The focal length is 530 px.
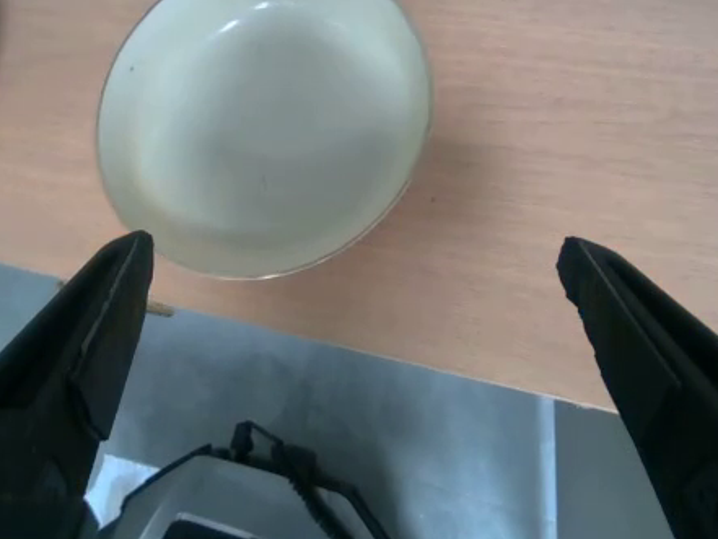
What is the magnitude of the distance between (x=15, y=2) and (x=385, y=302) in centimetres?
25.1

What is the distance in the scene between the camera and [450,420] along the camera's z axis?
3.004 ft

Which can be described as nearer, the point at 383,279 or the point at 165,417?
the point at 383,279

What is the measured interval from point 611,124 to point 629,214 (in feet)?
0.122

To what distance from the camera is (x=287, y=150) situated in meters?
0.230

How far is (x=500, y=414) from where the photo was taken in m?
0.902

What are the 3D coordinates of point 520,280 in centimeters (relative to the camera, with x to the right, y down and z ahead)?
(6.1, 0.4, 20.8)

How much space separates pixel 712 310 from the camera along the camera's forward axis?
0.199 meters

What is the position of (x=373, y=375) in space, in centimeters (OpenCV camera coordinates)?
(2.4, 18.6, 94.6)

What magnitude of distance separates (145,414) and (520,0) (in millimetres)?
1000

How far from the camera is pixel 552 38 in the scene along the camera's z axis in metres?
0.227

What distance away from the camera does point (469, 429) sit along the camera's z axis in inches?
35.81

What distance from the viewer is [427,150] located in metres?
0.224

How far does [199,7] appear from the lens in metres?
0.232

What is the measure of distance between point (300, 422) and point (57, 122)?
795 mm

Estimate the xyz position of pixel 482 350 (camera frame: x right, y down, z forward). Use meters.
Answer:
(0.046, 0.031, 0.205)

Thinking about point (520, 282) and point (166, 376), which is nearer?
point (520, 282)

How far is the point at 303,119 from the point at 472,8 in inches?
3.46

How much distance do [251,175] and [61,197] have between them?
0.303 feet

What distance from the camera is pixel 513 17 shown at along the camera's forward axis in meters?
0.231

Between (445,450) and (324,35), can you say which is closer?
(324,35)
